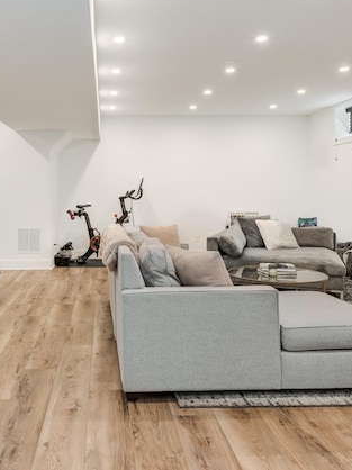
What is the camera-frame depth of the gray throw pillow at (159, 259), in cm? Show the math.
Edges: (147, 238), (164, 286)
Actual span across the line of sight ≈ 32.6 cm
Span in the image = √((164 − 147)² + (286 − 238)²) = 51 px
Focal length ≈ 400 px
Distance = focal length × actual span / span in the image = 400 × 32.6 / 51 = 255.7 cm
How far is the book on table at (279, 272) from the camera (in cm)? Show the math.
Edges: (256, 270), (297, 271)
Actual span across the line of sight ≈ 38.3 cm
Span in the image = √((297 − 256)² + (271 − 270)²) = 41 px
Distance = focal length × actual span / span in the image = 400 × 38.3 / 41 = 373.7 cm
